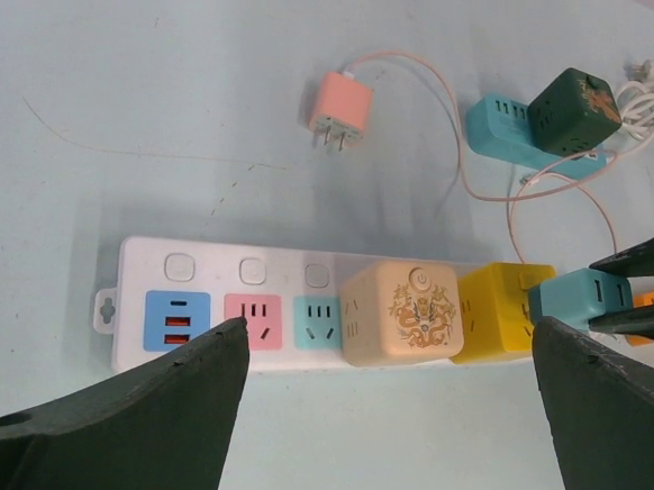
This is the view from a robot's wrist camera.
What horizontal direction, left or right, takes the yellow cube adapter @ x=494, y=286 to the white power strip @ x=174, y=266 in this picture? left
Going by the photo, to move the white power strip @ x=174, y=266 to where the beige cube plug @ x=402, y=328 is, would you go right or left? right
